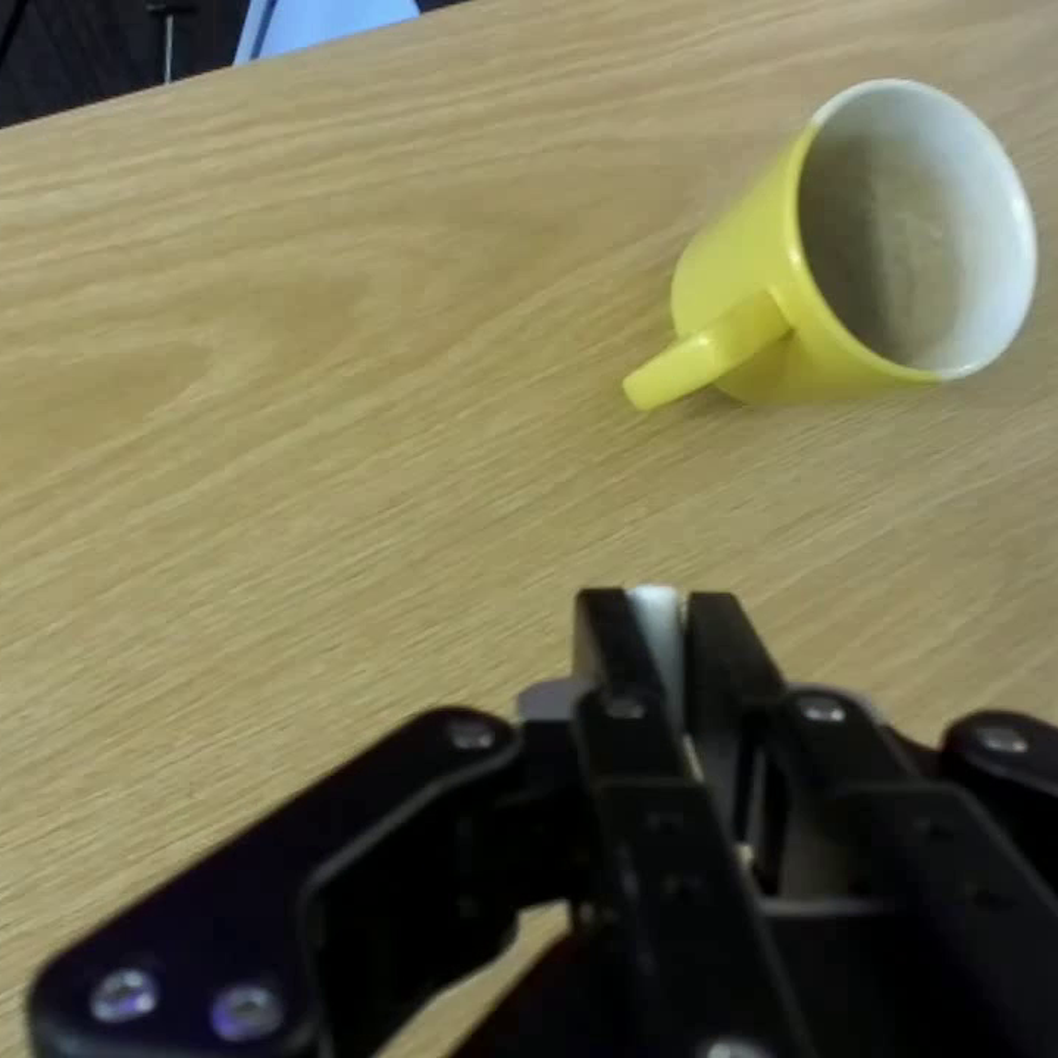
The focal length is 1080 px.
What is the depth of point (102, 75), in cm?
116.5
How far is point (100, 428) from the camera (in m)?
0.352
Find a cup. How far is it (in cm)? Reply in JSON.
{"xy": [854, 281], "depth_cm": 43.1}
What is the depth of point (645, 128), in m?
0.437
